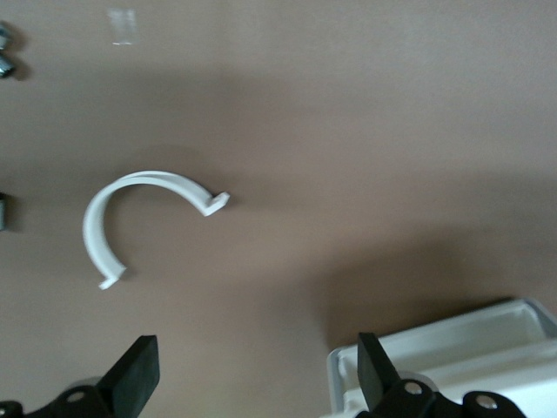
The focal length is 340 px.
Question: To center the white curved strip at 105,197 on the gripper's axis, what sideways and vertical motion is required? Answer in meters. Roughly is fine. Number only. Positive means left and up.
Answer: +0.19, +0.06

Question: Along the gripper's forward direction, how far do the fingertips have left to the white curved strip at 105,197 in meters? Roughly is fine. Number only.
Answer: 0.22

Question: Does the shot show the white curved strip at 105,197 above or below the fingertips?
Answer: above

